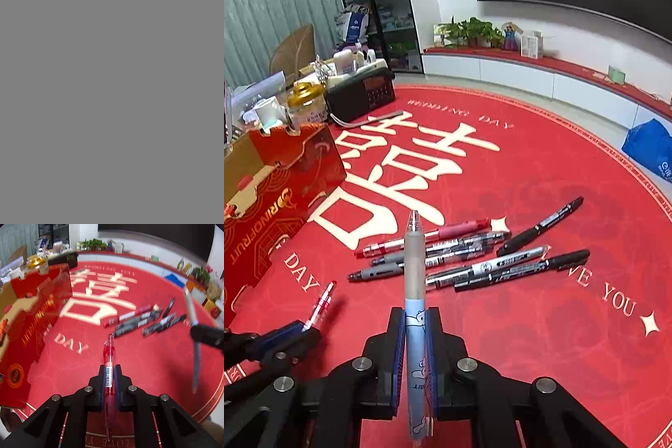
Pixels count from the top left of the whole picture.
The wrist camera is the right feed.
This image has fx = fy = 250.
- Which one is less deep in the scene, the black radio located at (x=364, y=91) or the light blue pen located at (x=414, y=280)?
(A) the black radio
(B) the light blue pen
- (B) the light blue pen
- quick q: the spot at pixel (x=353, y=236) farther from cam than the round red mat located at (x=558, y=338)?
(A) No
(B) Yes
- (B) Yes
- Camera-to-spot at pixel (x=589, y=312) range?
(A) 194mm
(B) 61mm
(C) 109mm
(D) 347mm
- (A) 194mm
- How far from the light blue pen located at (x=414, y=280) is the round red mat located at (x=558, y=338)?
(A) 225mm
(B) 90mm
(C) 142mm
- (C) 142mm
- Taking depth into account, what's the distance between the spot at pixel (x=353, y=236) and the spot at pixel (x=529, y=408)?
(A) 505mm
(B) 250mm
(C) 1019mm
- (B) 250mm
- When you look at this photo, can you tell me which of the two, the spot at pixel (x=601, y=323) or the spot at pixel (x=229, y=366), is positioned farther away from the camera that took it?
(A) the spot at pixel (x=229, y=366)
(B) the spot at pixel (x=601, y=323)
- (B) the spot at pixel (x=601, y=323)
- How far into the scene is the spot at pixel (x=457, y=334), counting from the camera?
(A) 88mm
(B) 191mm
(C) 60mm
(D) 130mm
- (B) 191mm
